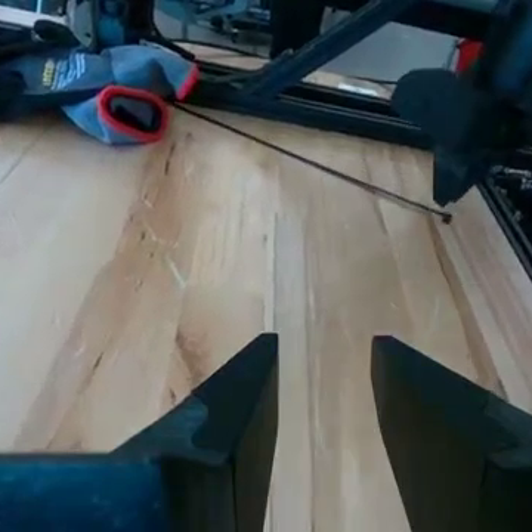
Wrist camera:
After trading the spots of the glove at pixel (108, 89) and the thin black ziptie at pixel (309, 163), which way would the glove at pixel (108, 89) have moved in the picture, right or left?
Right.
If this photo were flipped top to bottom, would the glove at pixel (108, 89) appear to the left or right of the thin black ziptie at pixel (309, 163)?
Left.
